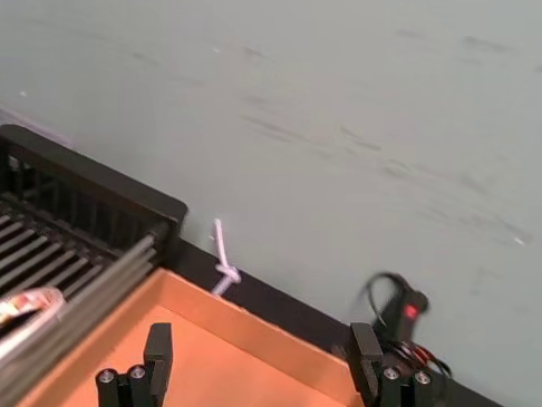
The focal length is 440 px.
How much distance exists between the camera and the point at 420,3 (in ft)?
1.124

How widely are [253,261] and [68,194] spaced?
203 mm

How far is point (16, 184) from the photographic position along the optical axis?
0.437 metres

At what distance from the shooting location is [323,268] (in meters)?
0.454

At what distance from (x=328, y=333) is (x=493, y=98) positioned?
25.6 centimetres

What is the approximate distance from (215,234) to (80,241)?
0.142 metres

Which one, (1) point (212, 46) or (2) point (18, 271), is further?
(1) point (212, 46)

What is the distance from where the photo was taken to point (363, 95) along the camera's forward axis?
1.251 feet

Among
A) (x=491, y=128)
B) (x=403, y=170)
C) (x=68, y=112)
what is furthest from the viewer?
(x=68, y=112)

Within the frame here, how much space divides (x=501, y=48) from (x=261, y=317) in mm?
304

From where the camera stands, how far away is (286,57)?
39.2 cm

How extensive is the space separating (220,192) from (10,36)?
1.033ft

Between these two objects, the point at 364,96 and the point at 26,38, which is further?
the point at 26,38

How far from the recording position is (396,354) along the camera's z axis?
0.374m

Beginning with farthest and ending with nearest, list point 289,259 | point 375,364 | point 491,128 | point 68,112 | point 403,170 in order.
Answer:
point 68,112 > point 289,259 > point 403,170 > point 491,128 > point 375,364

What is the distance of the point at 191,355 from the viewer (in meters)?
0.362

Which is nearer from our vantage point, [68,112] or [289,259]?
[289,259]

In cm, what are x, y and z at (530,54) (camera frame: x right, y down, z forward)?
(19.0, -11.0, 33.1)

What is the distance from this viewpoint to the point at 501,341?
41.8 cm

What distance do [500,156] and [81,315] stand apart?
33.8 cm

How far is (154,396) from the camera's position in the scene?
0.484 ft

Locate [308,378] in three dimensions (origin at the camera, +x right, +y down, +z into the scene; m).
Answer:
(0.031, 0.148, 0.371)

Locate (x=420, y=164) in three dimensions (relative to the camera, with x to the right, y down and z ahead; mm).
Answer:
(129, -34, 385)
